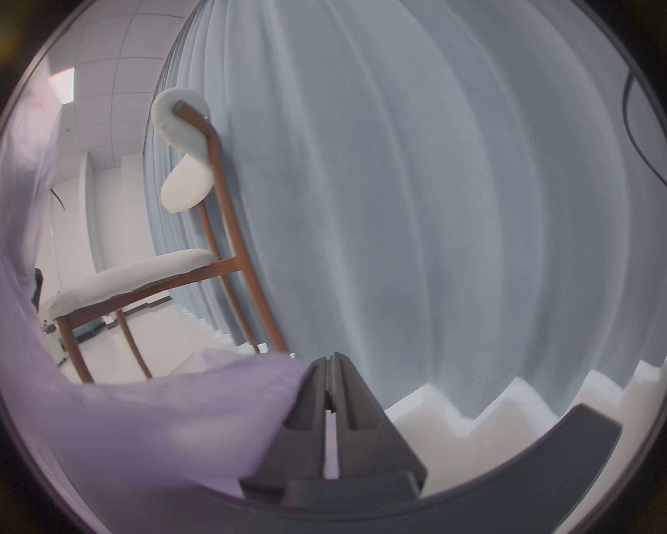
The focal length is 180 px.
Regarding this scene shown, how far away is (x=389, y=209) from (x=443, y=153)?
0.095 metres

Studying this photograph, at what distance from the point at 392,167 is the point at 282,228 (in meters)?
0.220

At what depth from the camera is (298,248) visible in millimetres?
346

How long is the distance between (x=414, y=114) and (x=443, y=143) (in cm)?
5.6

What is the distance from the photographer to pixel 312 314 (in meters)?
0.381

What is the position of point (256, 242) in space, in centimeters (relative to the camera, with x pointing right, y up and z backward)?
(-14.7, 5.0, -33.6)

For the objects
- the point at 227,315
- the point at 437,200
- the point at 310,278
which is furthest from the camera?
the point at 227,315

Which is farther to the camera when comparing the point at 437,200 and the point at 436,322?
the point at 436,322

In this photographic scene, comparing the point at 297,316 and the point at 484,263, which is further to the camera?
the point at 297,316

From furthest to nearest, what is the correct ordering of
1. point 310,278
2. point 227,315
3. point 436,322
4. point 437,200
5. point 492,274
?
1. point 227,315
2. point 310,278
3. point 436,322
4. point 437,200
5. point 492,274

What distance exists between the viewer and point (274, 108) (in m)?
0.296

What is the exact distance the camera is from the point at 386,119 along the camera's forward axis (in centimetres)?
20.1

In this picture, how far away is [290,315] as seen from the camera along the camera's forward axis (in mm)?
370

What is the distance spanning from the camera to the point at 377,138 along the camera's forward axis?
0.208 m

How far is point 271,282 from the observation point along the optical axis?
1.158ft

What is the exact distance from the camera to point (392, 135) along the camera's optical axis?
0.206 m

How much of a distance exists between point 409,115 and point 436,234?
5.97 inches

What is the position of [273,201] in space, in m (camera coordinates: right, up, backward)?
(-0.111, 0.126, -0.323)

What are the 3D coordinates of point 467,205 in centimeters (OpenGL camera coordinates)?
(13.3, 6.0, -14.5)

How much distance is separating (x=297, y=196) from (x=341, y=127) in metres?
0.155

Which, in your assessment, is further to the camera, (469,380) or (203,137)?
(203,137)

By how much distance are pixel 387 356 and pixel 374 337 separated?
46 millimetres

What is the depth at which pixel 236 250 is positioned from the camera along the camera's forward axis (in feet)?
0.995
